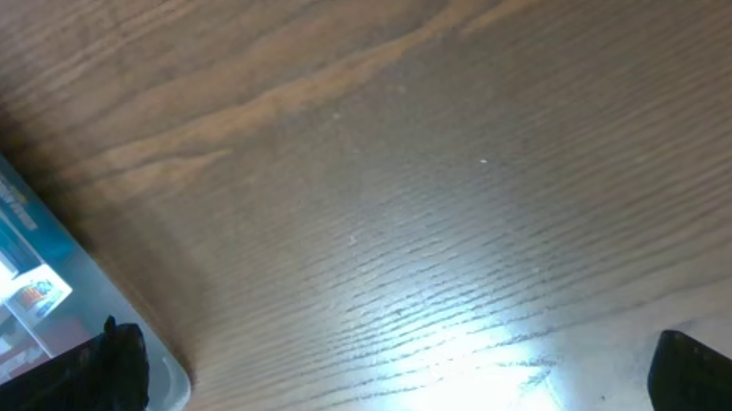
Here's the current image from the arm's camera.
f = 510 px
Estimate the distance from the camera to the spot at pixel (36, 328).
=> 29.5 cm
I'd like the distance from the camera to the spot at pixel (701, 403).
=> 7.8 cm
dist the spot at pixel (320, 59) to the spot at pixel (633, 18)?
=> 15.5 cm
Depth-wise, which is further back, the spot at pixel (633, 18) or the spot at pixel (320, 59)?
=> The spot at pixel (320, 59)
How far back from the lens is the spot at pixel (721, 309)?
=> 25.0 cm
